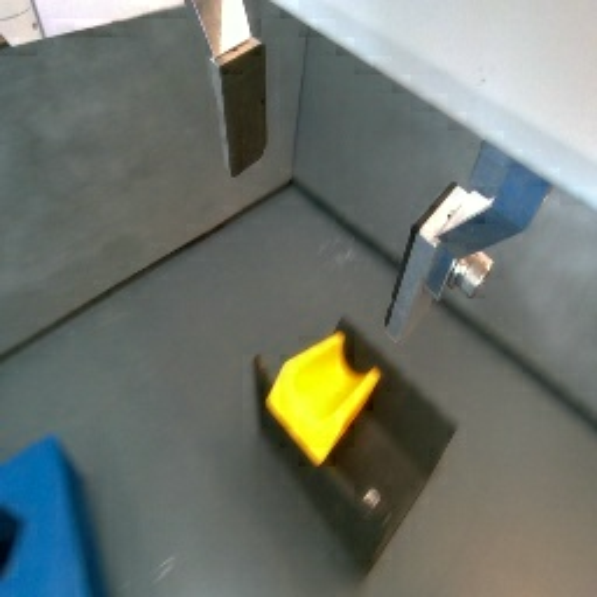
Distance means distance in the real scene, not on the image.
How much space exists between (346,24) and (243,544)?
264 millimetres

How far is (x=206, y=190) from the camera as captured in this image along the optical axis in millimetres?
459

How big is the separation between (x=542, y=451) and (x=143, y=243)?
0.426 metres

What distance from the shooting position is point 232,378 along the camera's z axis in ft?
1.138

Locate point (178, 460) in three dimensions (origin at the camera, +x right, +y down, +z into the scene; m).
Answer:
(-0.094, 0.099, 0.302)

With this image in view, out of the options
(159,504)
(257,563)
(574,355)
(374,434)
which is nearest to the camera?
(257,563)

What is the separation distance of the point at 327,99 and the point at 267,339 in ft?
0.941

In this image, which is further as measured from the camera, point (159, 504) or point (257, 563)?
point (159, 504)

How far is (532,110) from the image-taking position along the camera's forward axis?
0.204 feet

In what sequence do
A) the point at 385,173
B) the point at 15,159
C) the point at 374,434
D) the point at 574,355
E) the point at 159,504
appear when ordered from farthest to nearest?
the point at 385,173
the point at 15,159
the point at 574,355
the point at 374,434
the point at 159,504

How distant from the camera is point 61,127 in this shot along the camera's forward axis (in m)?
0.383

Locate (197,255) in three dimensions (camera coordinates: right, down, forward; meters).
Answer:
(-0.115, -0.042, 0.446)

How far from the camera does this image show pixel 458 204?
9.8 cm

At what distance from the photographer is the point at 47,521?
0.739 ft

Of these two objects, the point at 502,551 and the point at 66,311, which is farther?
the point at 66,311

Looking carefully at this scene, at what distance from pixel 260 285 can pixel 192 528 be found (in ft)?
0.676

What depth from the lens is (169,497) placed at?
0.285 metres

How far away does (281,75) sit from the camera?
1.712ft

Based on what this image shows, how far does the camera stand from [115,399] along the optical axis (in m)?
0.333

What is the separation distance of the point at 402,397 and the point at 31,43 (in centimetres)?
45.1

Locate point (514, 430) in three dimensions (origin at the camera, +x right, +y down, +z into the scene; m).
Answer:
(0.197, 0.086, 0.320)

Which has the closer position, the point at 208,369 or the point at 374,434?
the point at 374,434

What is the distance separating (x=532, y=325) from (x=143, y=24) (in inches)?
19.47
